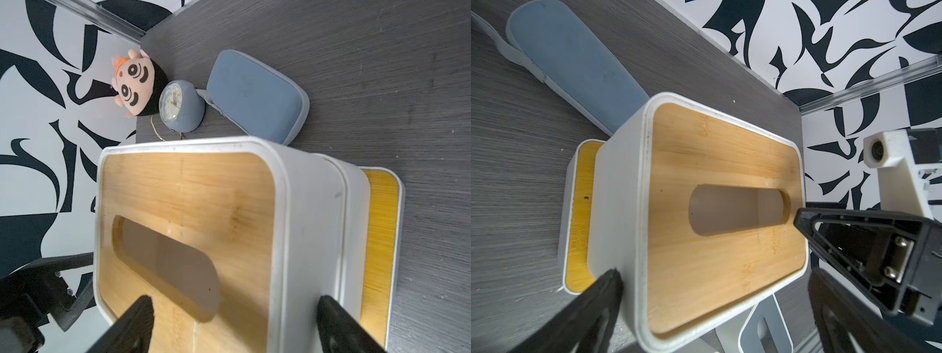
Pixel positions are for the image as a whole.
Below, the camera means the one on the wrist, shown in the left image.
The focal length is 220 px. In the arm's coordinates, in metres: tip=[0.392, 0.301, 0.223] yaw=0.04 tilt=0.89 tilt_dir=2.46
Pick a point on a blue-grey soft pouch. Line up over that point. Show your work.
Blue-grey soft pouch: at (253, 96)
Where the gripper would land: (238, 306)
Offset right in the picture: about -0.116 m (measured parallel to the ground, though from here the point appears right of the landing spot)
Offset up in the picture: about 0.170 m
Picture right, in the arm's axes = (cos(yaw), sin(yaw)) = (cos(0.04), sin(0.04)) = (0.999, 0.040)
Picture up, in the arm's axes = (-sin(yaw), cos(yaw)) = (-0.040, 0.999)
Move = offset right * picture right + offset up * picture up = -0.116 * (0.999, 0.040) + 0.170 * (-0.040, 0.999) = (-0.123, 0.165) m
Goal = tip + move = (0.392, 0.301) + (-0.123, 0.165) = (0.269, 0.466) m
Distance to move = sqrt((-0.123)^2 + 0.165^2) = 0.206 m
Lined up before the move (within 0.02 m)? 0.206 >= 0.02, so no
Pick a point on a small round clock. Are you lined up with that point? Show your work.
Small round clock: at (180, 105)
Where the gripper would land: (238, 306)
Offset right in the picture: about -0.263 m
Offset up in the picture: about 0.192 m
Picture right, in the arm's axes = (cos(yaw), sin(yaw)) = (cos(0.04), sin(0.04)) = (0.999, 0.040)
Picture up, in the arm's axes = (-sin(yaw), cos(yaw)) = (-0.040, 0.999)
Move = offset right * picture right + offset up * picture up = -0.263 * (0.999, 0.040) + 0.192 * (-0.040, 0.999) = (-0.270, 0.181) m
Goal = tip + move = (0.392, 0.301) + (-0.270, 0.181) = (0.122, 0.482) m
Distance to move = sqrt((-0.270)^2 + 0.181^2) = 0.325 m
Lined up (within 0.02 m)? 0.325 >= 0.02, so no
